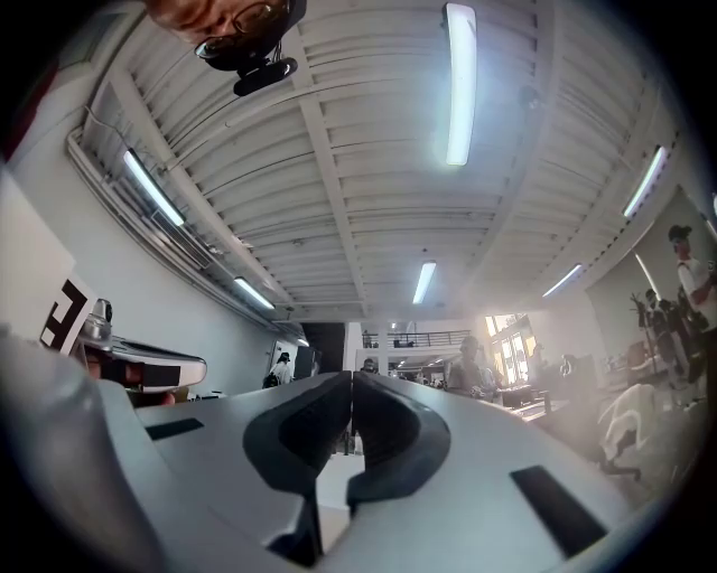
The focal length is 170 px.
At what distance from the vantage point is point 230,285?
11.194 feet

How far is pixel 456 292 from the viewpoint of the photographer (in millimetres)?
3011

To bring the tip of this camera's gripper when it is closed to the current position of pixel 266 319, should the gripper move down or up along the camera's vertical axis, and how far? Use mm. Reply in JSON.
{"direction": "down", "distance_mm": 777}

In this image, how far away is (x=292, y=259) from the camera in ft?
8.561

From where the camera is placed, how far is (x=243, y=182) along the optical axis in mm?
1494

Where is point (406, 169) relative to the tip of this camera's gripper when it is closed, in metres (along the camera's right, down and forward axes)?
(0.502, -1.215, 1.288)

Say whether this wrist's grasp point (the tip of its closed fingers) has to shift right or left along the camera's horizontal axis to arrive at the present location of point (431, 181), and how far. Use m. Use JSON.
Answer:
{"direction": "right", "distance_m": 0.791}

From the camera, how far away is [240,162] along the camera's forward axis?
1.293m

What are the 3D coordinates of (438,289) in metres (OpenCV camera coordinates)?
(1.685, -0.018, 3.201)

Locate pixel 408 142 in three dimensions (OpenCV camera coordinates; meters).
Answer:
(0.470, -1.292, 1.171)

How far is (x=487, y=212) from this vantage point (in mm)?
1631

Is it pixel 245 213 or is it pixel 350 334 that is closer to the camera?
pixel 245 213

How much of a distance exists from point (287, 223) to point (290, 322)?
3.505 m

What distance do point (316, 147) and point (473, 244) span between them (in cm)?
229.5

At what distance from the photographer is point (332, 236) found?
2.197 metres

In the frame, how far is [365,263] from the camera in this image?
2.646 metres

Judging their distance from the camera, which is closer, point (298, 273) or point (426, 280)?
point (426, 280)

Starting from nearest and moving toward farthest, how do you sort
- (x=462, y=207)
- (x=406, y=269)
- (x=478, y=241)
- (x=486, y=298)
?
(x=462, y=207) < (x=478, y=241) < (x=406, y=269) < (x=486, y=298)

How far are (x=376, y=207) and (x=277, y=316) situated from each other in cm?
396.2

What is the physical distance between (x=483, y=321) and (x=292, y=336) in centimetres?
747.1

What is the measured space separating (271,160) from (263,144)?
172 mm

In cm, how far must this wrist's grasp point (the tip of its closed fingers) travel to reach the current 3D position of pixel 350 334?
447.5

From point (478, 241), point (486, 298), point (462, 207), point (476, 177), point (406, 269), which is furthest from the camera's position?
point (486, 298)

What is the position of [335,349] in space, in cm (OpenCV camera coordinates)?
(-53.9, 169.2, 465.3)

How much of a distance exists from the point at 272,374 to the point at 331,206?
2.887 meters

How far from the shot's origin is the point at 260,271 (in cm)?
274.9
